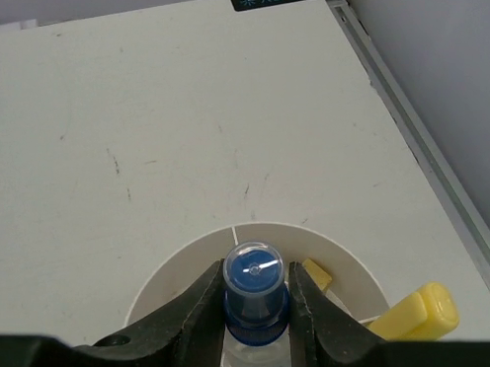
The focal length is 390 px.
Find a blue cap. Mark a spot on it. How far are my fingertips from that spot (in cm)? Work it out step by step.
Where the fingertips would meet: at (258, 272), depth ≈ 14.9 cm
Blue cap: at (256, 302), depth ≈ 11.1 cm
Ahead = object depth − fingertip depth = 11.1 − 14.9 = -3.8 cm
Right of the fingertips ≈ 0.1 cm
Down from the fingertips ≈ 0.4 cm
Distance = √(ahead² + right² + down²) = √((-3.8)² + 0.1² + 0.4²) = 3.8 cm
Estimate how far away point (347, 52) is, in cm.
43.6
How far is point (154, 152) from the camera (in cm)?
37.1
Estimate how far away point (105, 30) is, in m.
0.450
